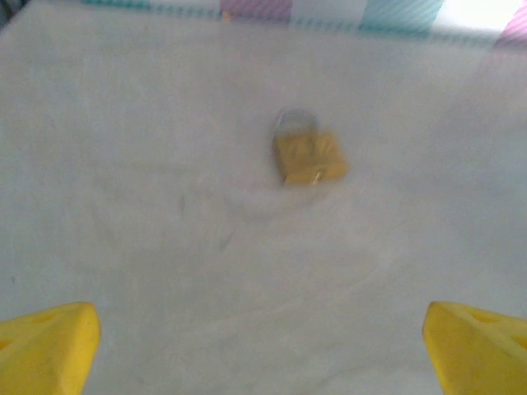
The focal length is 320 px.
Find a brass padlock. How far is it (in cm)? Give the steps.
Location: (310, 156)
Endpoints: (276, 153), (335, 138)
Apparent size = √((335 - 276)² + (153 - 138)²) = 61 px
Real size ≈ 4.9 cm
Depth = focal length × real size / apparent size = 320 × 4.9 / 61 = 25.7 cm
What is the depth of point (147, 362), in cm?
16.9
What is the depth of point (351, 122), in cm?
28.6
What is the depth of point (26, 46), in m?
0.320
